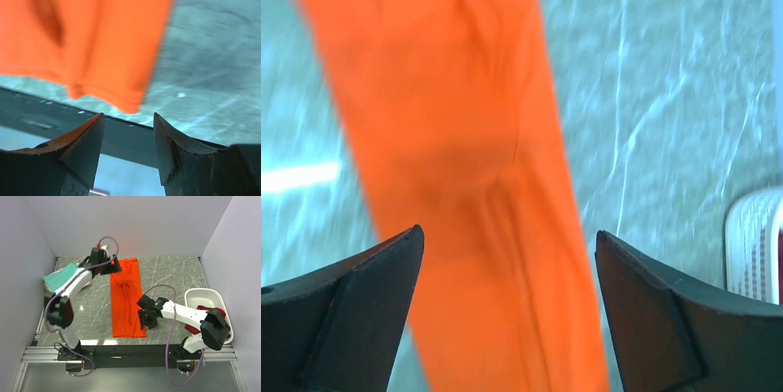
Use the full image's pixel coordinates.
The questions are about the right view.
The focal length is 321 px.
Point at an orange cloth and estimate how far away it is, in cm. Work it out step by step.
Location: (465, 163)
Endpoints: (371, 211), (568, 174)
Size in pixels = √((568 − 371)² + (211 − 174)²) = 200 px
True size ≈ 21.4 cm
Depth = focal length × true size / size in pixels = 321 × 21.4 / 200 = 34.3 cm
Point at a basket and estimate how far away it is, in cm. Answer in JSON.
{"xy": [754, 245], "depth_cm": 48.0}
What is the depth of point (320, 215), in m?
0.268
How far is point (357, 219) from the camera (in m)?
0.281
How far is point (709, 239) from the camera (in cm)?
50.9
